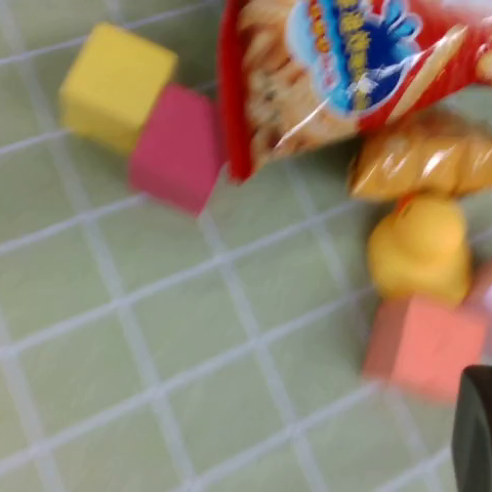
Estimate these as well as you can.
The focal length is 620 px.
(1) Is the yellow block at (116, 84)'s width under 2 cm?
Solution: No
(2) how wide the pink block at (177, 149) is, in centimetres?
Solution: 3.5 cm
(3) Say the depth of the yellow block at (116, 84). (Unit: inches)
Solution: 10.1 in
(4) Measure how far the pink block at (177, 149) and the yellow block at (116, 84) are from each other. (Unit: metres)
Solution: 0.037 m
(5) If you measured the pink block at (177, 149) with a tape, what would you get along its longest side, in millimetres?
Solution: 49 mm
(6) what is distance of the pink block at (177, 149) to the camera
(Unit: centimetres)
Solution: 25.6 cm
